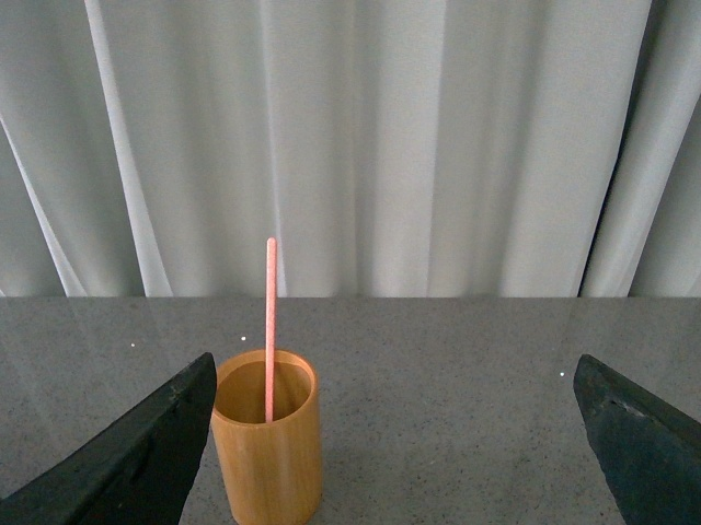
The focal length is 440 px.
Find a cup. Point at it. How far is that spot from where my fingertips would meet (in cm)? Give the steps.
Where the fingertips would meet: at (384, 365), depth ≈ 10.0 cm
Cup: at (268, 459), depth ≈ 30.3 cm
Forward = object depth - fingertip depth = 30.3 - 10.0 = 20.3 cm
Right of the fingertips ≈ -6.5 cm
Down from the fingertips ≈ 11.2 cm
Distance = √(forward² + right² + down²) = √(20.3² + (-6.5)² + 11.2²) = 24.1 cm
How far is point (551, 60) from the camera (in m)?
0.51
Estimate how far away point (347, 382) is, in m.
0.51
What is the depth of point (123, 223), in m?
0.64
